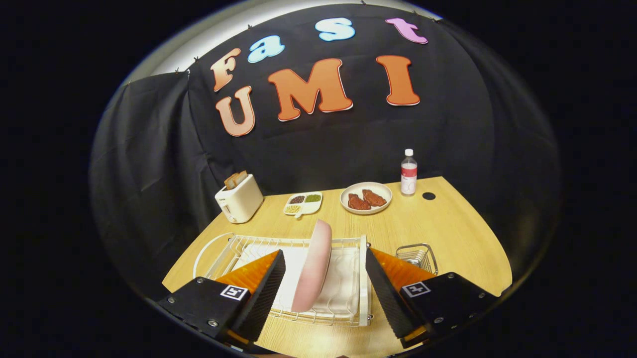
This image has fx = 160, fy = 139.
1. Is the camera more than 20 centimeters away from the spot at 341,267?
Yep
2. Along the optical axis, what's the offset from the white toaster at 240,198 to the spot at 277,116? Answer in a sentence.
The spot at 277,116 is more remote from the camera than the white toaster at 240,198 by 11.7 centimeters.
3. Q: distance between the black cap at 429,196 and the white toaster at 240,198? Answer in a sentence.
As the crow flies, the black cap at 429,196 to the white toaster at 240,198 is 71.7 centimeters.
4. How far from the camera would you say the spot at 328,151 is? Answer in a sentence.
The distance between the lens and the spot at 328,151 is 73.1 centimeters.
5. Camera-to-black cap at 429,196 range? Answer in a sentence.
The black cap at 429,196 has a depth from the camera of 51.2 centimeters.
